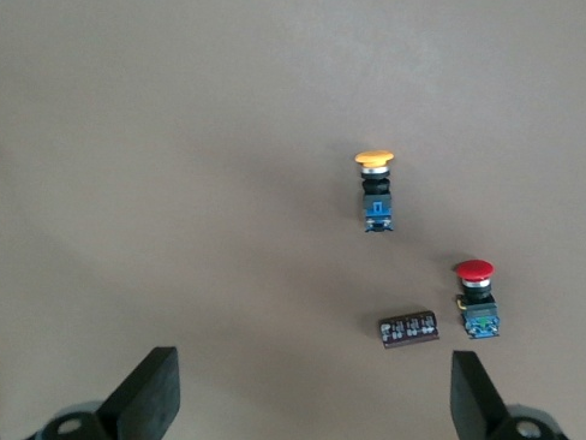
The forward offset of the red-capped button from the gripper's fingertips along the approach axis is 32.2 centimeters.
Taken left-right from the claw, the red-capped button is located 14.7 centimeters right.
